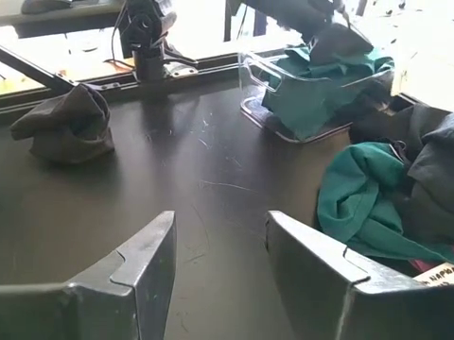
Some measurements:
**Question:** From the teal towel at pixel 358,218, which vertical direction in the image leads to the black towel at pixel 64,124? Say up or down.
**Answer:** up

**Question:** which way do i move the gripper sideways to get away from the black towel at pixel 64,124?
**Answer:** right

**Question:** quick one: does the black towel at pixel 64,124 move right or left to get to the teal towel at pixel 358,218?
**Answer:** right

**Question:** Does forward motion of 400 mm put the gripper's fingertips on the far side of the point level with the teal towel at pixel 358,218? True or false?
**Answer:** true

